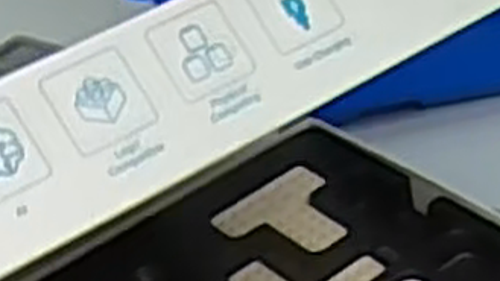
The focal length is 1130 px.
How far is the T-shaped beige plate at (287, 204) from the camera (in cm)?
58.3
